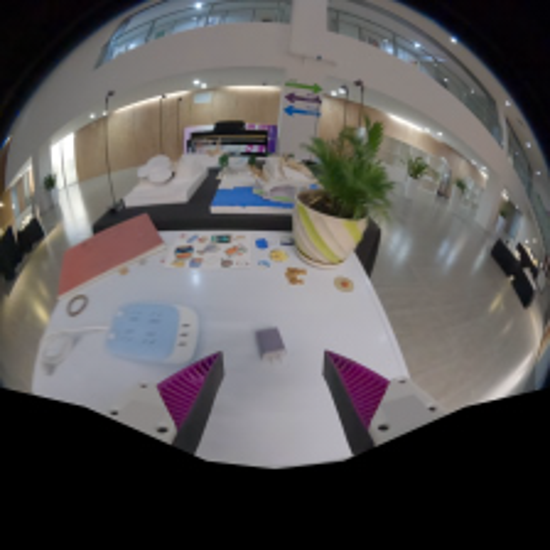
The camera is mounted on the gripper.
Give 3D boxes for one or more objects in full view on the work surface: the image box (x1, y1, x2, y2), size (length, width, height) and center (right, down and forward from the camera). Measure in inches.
- blue white power strip: [106, 302, 199, 363], [7.1, 4.2, 1.5], [-8.5, 4.2, 12.5] in

